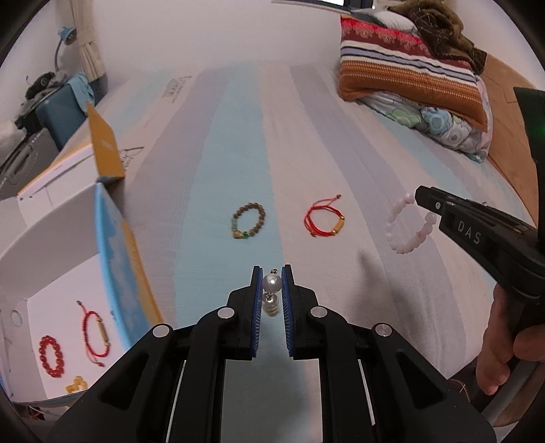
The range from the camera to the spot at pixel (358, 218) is 33.5 centimetres.
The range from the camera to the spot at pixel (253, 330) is 7.1 centimetres.
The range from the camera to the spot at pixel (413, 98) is 56.6 centimetres.
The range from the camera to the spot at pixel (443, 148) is 58.8 centimetres.
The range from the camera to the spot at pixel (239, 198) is 34.9 centimetres.
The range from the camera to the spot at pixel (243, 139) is 47.6 centimetres.
